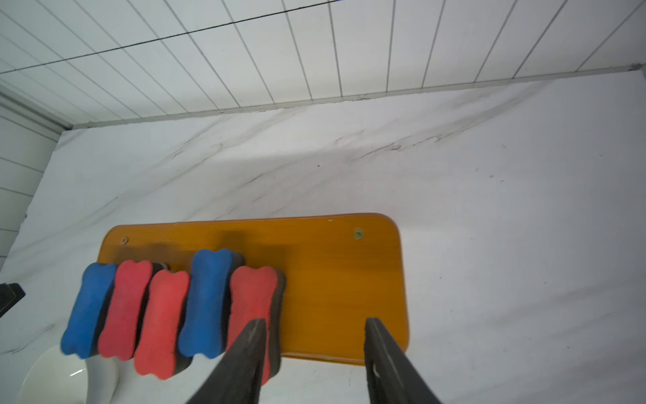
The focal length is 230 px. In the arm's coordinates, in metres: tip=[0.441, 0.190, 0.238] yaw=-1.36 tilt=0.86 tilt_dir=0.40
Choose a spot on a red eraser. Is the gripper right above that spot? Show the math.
Red eraser: pixel (158, 355)
Spot straight below the gripper: (338, 317)
Gap right in the image ≈ -0.136 m
Gap up in the image ≈ -0.027 m
Image right, in the arm's axes = (cos(yaw), sin(yaw)) = (cos(-1.36), sin(-1.36)) = (0.209, -0.978)
Image up, in the arm's axes = (-sin(yaw), cos(yaw)) = (0.978, 0.209)
Move = gap right × image right + gap up × image up = -0.136 × (0.209, -0.978) + (-0.027) × (0.978, 0.209) = (-0.055, 0.127) m
Goal = tip + move = (0.441, 0.190) + (-0.055, 0.127) = (0.386, 0.317) m
Length of the move = √((-0.055)² + 0.127²) = 0.138 m
Lined up (within 0.02 m)? 0.138 ≥ 0.02, so no
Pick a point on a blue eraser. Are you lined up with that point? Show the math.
Blue eraser: pixel (79, 338)
Spot straight below the gripper: (338, 317)
Gap right in the image ≈ -0.218 m
Gap up in the image ≈ -0.020 m
Image right, in the arm's axes = (cos(yaw), sin(yaw)) = (cos(-1.36), sin(-1.36)) = (0.209, -0.978)
Image up, in the arm's axes = (-sin(yaw), cos(yaw)) = (0.978, 0.209)
Move = gap right × image right + gap up × image up = -0.218 × (0.209, -0.978) + (-0.020) × (0.978, 0.209) = (-0.065, 0.209) m
Goal = tip + move = (0.441, 0.190) + (-0.065, 0.209) = (0.376, 0.399) m
Length of the move = √((-0.065)² + 0.209²) = 0.219 m
Lined up (within 0.02 m)? 0.219 ≥ 0.02, so no
